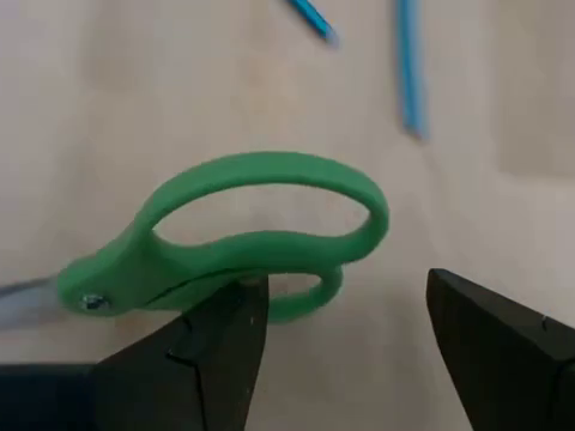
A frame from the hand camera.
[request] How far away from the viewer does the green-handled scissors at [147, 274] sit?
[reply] 0.081 meters
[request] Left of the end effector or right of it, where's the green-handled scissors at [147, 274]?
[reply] left
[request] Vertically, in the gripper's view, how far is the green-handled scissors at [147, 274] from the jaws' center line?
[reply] 0.016 meters up
